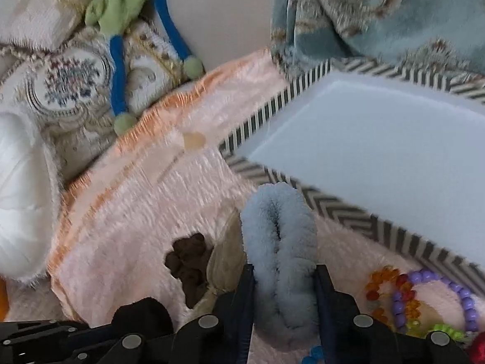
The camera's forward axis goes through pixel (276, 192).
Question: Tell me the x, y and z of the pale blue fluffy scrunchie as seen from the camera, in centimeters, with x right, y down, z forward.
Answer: (-0.1, 0.7, 12.6)

